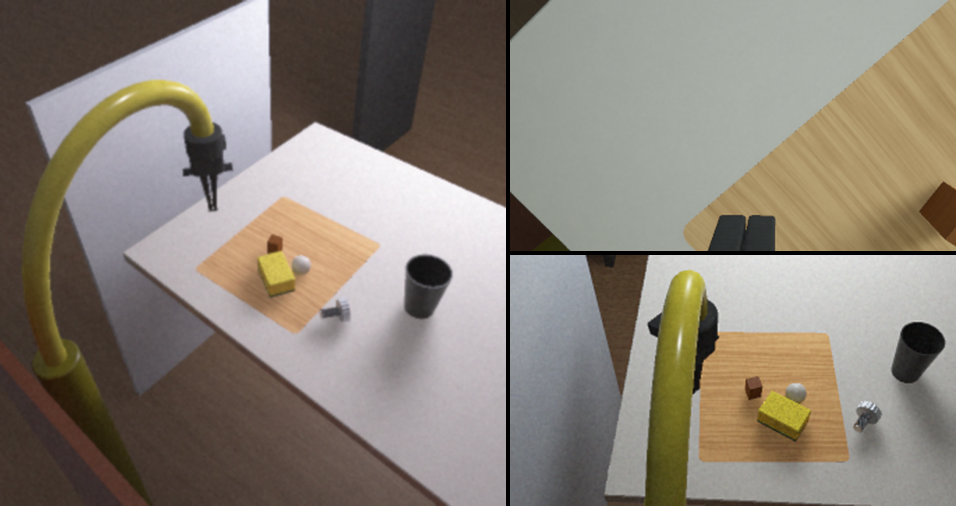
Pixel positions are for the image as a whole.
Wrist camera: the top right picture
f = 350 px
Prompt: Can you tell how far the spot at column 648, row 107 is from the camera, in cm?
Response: 23.6 cm from the camera.

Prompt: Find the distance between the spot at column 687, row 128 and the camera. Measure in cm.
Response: About 23.5 cm.

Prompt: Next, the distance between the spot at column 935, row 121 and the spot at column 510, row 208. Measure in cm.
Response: That's roughly 72.4 cm.

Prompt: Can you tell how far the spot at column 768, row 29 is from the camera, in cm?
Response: I'd estimate 21.7 cm.

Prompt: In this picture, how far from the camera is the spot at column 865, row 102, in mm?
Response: Around 217 mm.

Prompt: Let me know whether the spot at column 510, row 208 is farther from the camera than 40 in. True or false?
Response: false

